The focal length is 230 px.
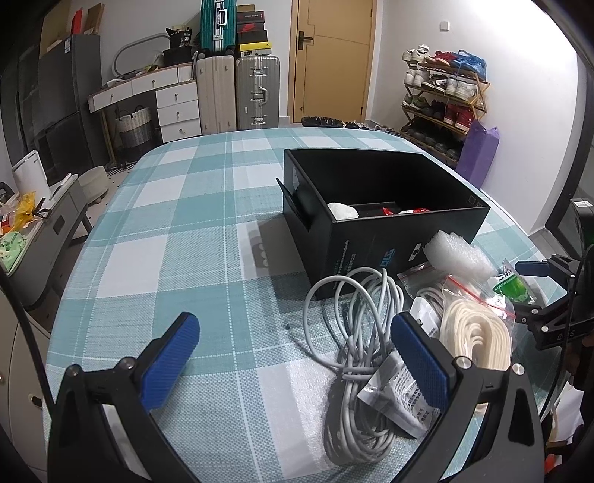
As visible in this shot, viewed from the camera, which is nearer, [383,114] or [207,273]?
[207,273]

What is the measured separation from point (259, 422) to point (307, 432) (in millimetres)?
28

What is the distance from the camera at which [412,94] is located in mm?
1459

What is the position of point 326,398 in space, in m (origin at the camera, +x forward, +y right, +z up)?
(0.113, 0.018, -0.094)

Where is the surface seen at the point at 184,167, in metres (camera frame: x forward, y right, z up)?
(0.342, -0.190, 0.126)

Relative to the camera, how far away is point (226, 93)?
144.0cm

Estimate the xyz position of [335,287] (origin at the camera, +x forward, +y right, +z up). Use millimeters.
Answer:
(162, 28, -33)

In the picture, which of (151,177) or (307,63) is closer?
(151,177)

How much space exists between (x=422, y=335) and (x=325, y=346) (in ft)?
0.25

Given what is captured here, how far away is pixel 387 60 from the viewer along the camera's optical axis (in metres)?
1.71

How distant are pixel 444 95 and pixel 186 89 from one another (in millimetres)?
1850

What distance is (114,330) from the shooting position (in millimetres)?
127

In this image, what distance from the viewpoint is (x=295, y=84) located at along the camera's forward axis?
1.92 metres

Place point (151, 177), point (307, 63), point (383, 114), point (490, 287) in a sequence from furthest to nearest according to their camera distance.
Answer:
point (383, 114)
point (307, 63)
point (151, 177)
point (490, 287)

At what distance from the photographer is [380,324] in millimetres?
124

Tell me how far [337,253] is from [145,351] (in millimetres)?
114

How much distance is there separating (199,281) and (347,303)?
11.9 cm

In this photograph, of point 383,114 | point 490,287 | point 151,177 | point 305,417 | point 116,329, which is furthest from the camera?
point 383,114

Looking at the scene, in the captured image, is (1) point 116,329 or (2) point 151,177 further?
(2) point 151,177

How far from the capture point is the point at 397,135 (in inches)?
68.82

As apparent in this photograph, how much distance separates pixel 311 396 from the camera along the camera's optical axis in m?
0.11

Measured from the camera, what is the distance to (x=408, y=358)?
0.268 ft

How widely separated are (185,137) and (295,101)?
46.30 inches
